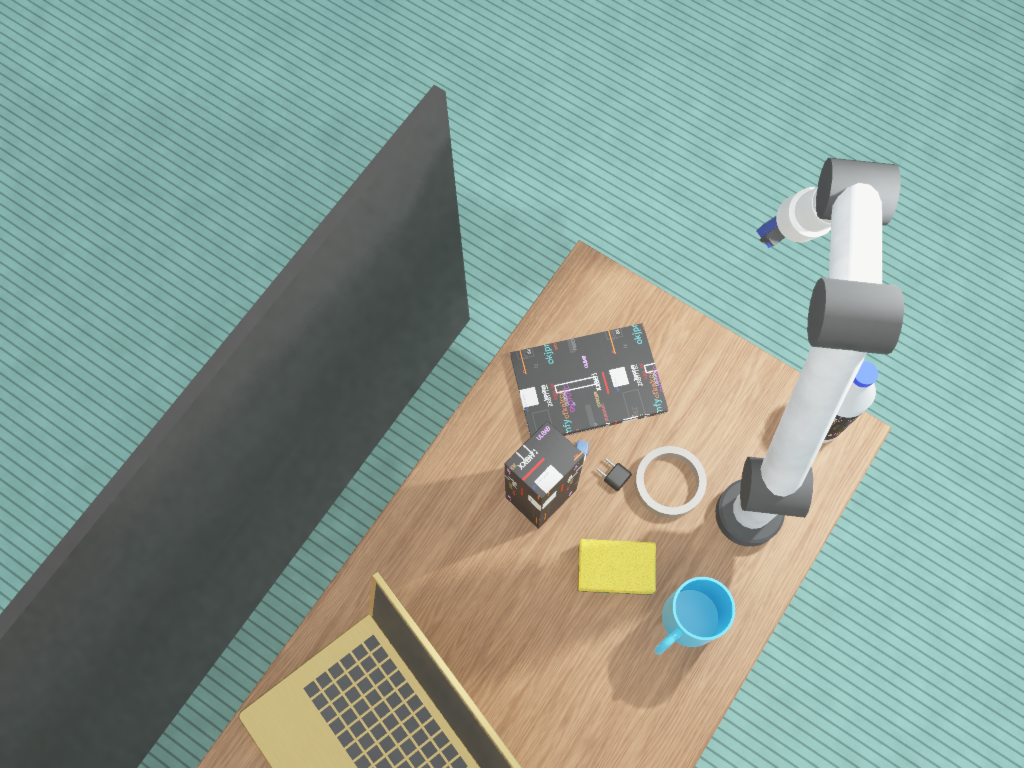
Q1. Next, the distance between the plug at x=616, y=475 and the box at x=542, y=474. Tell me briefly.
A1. Approximately 0.21 m.

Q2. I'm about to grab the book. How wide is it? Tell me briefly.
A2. Close to 0.14 m.

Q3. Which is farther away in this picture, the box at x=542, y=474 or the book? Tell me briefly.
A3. The book, by depth.

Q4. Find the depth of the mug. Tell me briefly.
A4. Roughly 1.39 m.

